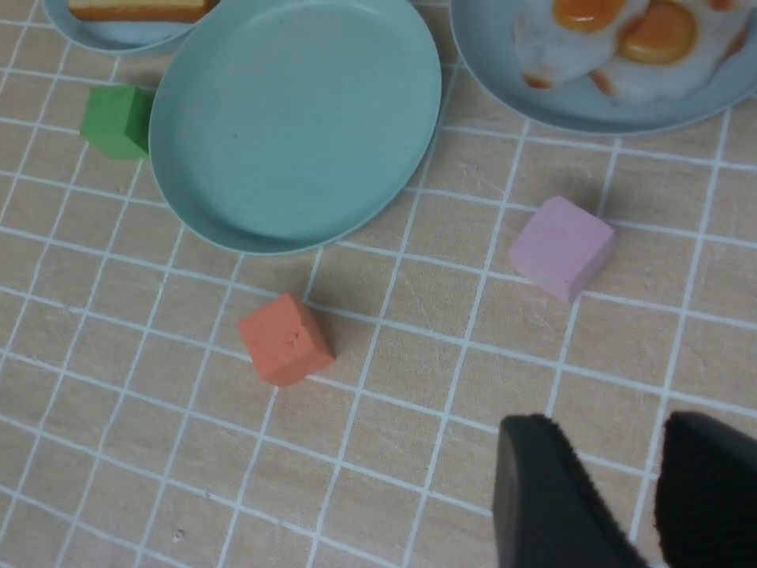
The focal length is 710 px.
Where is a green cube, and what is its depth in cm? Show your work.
Pixel: (119, 103)
Opposite edges: (113, 157), (118, 85)
Span in the image = sqrt((118 - 113)**2 + (157 - 85)**2) = 72 px
True span ~ 4.6 cm
Depth = focal length * true span / span in the image = 710 * 4.6 / 72 = 45.4 cm
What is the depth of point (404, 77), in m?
0.427
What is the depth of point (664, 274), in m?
0.354
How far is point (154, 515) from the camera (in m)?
0.410
